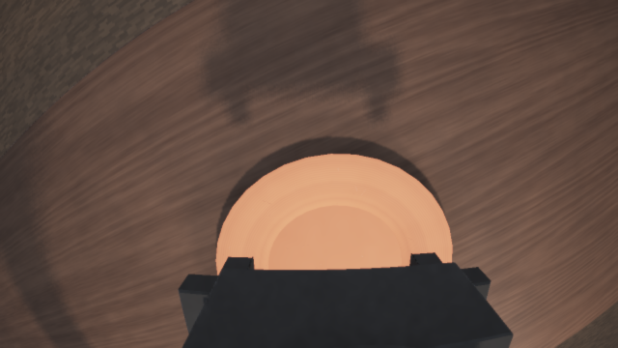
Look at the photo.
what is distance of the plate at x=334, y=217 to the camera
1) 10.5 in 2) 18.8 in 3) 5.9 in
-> 1
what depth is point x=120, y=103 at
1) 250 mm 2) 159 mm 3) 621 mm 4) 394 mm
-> 1
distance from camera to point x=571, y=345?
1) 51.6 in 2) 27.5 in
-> 1
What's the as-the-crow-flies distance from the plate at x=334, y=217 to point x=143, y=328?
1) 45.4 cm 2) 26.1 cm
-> 2
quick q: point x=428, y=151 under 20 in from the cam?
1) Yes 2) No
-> 1
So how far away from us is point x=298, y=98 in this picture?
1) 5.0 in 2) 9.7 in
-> 2
